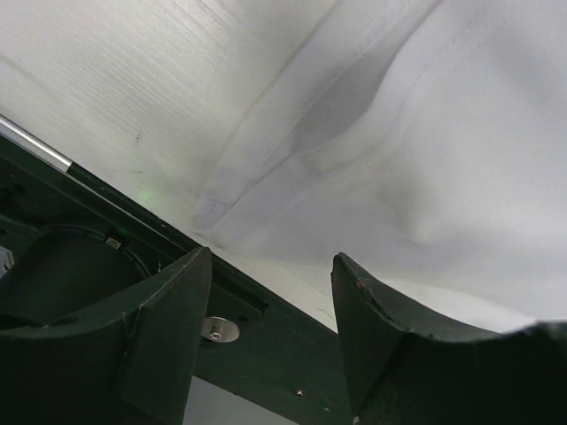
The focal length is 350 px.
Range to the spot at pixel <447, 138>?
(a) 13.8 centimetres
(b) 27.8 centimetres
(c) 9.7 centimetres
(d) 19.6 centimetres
(a) 13.8 centimetres
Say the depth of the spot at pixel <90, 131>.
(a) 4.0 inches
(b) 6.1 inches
(b) 6.1 inches
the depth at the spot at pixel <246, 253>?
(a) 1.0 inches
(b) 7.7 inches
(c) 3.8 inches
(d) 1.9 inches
(b) 7.7 inches
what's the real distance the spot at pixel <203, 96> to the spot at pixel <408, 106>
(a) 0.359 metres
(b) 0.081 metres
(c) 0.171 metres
(b) 0.081 metres
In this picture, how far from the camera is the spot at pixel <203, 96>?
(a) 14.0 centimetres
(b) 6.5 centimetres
(a) 14.0 centimetres
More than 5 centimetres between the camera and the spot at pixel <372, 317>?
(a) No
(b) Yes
(b) Yes
